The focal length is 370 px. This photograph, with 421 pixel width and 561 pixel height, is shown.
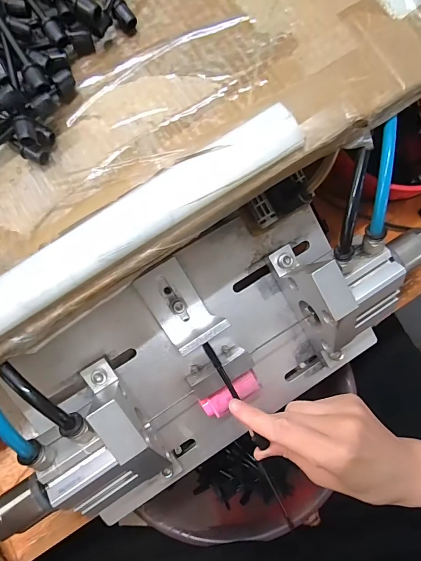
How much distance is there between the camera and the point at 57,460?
0.218 meters

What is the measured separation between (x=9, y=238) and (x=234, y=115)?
0.481 ft

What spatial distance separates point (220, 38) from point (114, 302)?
0.603 feet

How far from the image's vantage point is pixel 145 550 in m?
0.441

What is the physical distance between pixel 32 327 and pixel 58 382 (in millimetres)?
85

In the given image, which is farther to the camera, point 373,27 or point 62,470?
point 373,27

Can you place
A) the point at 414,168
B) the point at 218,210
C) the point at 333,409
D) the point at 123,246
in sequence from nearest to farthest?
the point at 123,246 → the point at 218,210 → the point at 333,409 → the point at 414,168

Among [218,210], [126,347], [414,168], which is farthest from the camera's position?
[414,168]

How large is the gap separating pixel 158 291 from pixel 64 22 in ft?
0.542

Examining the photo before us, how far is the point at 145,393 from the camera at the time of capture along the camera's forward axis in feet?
0.930

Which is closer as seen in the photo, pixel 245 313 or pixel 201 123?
pixel 201 123

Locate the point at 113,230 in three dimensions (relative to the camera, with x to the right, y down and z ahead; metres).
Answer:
(-0.051, -0.025, 0.204)

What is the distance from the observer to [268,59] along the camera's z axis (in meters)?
0.242

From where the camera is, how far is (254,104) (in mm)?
231

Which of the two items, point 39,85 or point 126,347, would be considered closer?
point 39,85

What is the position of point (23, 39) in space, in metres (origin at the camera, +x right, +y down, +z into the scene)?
(-0.104, -0.132, 0.232)

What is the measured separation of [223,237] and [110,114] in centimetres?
11.5

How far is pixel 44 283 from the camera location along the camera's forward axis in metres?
0.197

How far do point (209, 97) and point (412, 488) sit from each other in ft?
0.963

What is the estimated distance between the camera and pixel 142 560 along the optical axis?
43.3 centimetres

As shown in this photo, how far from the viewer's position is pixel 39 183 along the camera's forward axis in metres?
0.225

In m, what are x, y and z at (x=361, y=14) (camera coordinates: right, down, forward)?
(0.095, -0.163, 0.251)

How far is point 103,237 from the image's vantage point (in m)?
0.203
